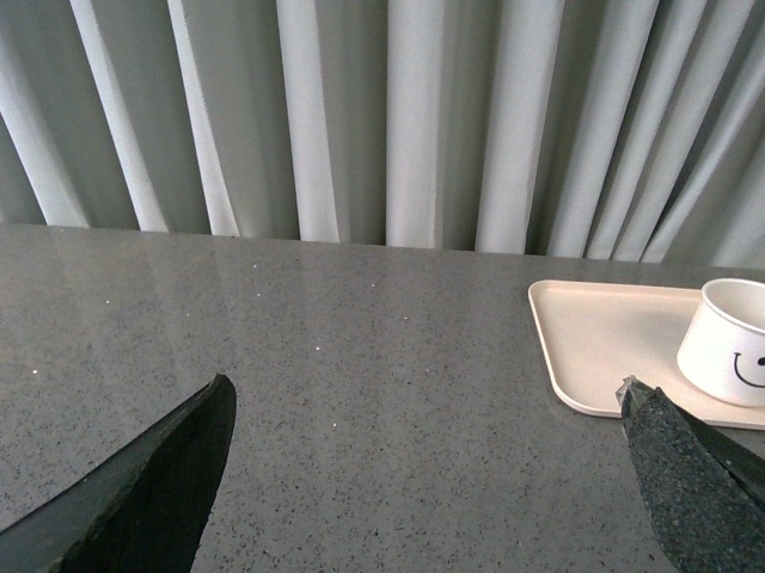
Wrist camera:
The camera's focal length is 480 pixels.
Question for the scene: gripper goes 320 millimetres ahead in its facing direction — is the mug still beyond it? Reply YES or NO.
NO
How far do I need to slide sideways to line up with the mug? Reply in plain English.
Roughly 283 millimetres right for the mug.
